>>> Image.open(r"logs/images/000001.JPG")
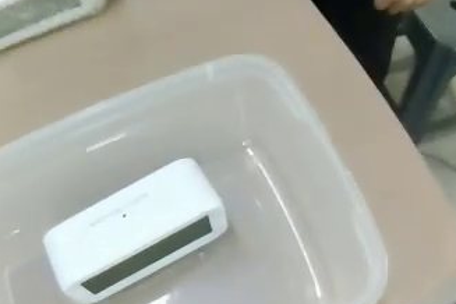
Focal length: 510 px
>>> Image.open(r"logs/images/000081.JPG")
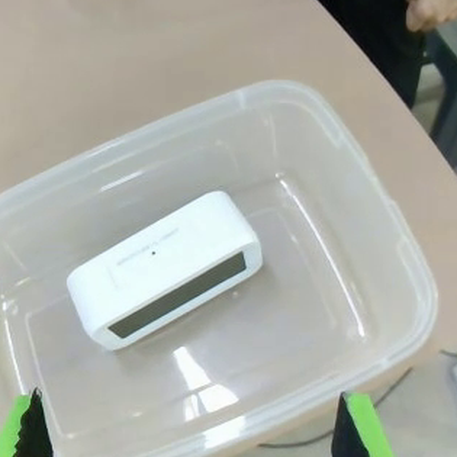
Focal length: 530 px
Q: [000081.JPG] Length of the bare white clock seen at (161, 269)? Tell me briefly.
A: 13.3 cm or so.
